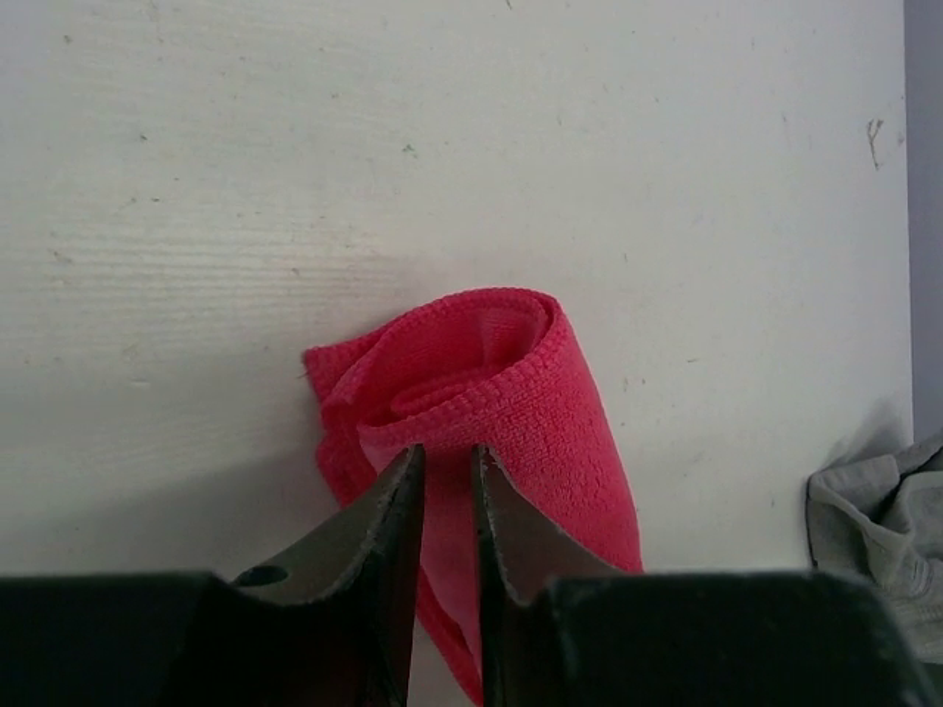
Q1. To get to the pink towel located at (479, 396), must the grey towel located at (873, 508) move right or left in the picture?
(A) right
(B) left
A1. (B) left

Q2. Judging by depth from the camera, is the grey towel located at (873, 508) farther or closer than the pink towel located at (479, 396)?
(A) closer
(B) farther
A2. (B) farther

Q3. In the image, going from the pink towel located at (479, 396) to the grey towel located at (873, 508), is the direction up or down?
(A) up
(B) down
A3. (B) down

